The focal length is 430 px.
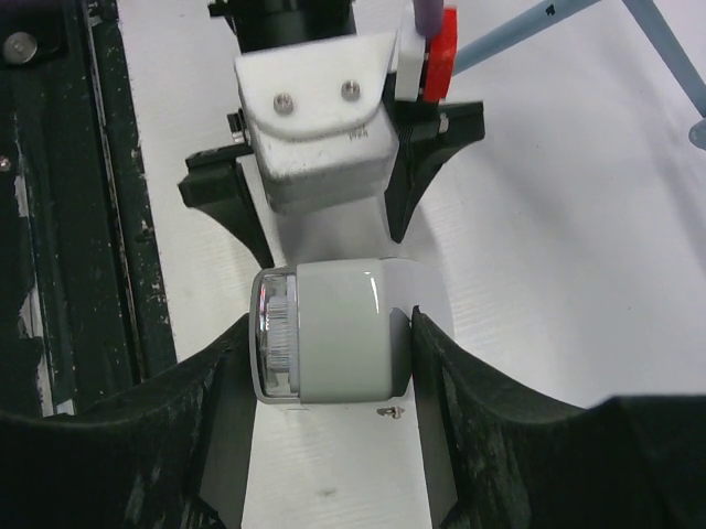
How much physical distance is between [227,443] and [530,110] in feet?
1.05

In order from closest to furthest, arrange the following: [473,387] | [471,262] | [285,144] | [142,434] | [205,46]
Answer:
[142,434]
[473,387]
[285,144]
[471,262]
[205,46]

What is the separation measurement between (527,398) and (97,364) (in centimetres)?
33.3

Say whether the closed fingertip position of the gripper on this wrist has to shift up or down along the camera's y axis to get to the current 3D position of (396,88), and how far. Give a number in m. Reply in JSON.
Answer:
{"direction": "up", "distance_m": 0.077}

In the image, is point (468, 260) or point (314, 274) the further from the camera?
point (468, 260)

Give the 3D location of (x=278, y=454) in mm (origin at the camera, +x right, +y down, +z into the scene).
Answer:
(-54, 130, 299)

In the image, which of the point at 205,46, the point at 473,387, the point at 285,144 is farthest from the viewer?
the point at 205,46

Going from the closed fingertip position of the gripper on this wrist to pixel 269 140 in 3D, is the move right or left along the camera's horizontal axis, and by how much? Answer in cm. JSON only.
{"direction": "left", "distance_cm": 1.9}

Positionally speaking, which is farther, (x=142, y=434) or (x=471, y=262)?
(x=471, y=262)

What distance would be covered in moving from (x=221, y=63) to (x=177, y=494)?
1.166 feet

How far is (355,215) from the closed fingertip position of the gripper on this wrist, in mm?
183

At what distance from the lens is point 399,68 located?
0.13 meters

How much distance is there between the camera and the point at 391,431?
0.30 metres

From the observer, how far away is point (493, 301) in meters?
0.31

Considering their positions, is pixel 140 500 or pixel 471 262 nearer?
pixel 140 500

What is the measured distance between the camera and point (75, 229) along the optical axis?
33.9 centimetres

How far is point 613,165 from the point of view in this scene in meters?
0.32

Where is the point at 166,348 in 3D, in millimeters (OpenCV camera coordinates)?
(-143, 61, 323)

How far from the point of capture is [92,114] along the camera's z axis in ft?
1.17

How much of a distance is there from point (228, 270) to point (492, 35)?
23.4 cm

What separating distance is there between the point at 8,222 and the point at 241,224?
0.799 ft

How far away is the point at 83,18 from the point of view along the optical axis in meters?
0.38

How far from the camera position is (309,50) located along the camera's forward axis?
0.420 feet

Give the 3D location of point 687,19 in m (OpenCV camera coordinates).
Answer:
(0.256, -0.191, 0.332)

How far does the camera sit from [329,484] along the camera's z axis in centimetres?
29.3

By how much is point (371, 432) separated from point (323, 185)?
216 millimetres

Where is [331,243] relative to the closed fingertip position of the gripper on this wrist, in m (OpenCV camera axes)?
(-0.012, -0.037, 0.172)
